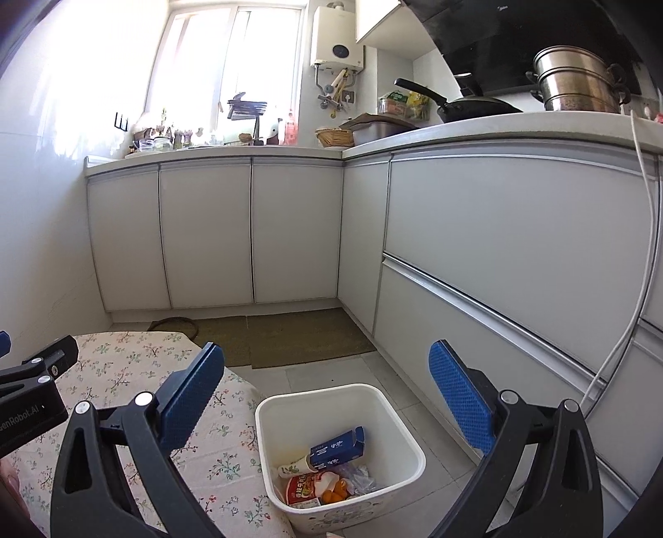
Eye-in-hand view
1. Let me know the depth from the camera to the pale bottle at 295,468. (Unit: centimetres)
40.3 cm.
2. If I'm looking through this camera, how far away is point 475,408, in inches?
2.6 in.
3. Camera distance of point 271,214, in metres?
1.043 m.
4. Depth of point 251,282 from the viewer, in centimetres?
111.2 cm.
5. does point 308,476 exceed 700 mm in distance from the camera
Nope.
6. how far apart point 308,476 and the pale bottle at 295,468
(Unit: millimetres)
40 mm.
